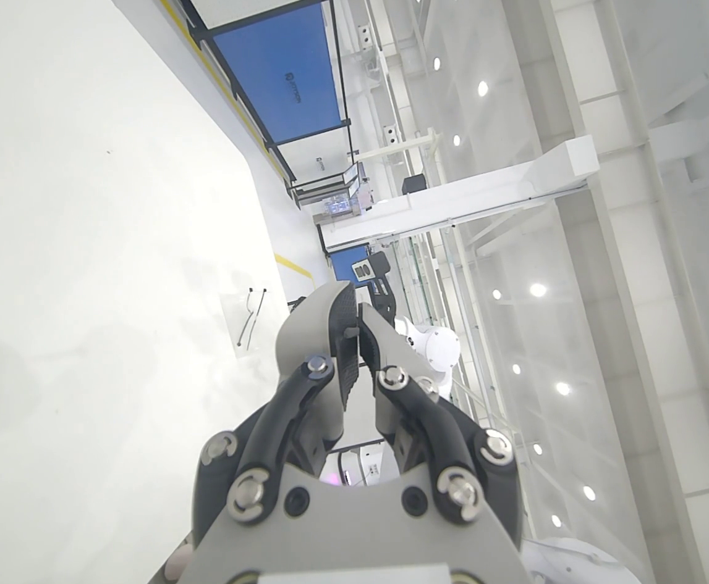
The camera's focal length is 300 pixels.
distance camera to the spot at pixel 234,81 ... 193.7 cm
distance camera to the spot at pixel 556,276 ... 304.4 cm
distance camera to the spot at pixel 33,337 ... 17.1 cm
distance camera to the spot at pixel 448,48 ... 381.8 cm
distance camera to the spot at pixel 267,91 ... 209.8 cm
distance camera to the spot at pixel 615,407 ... 265.2 cm
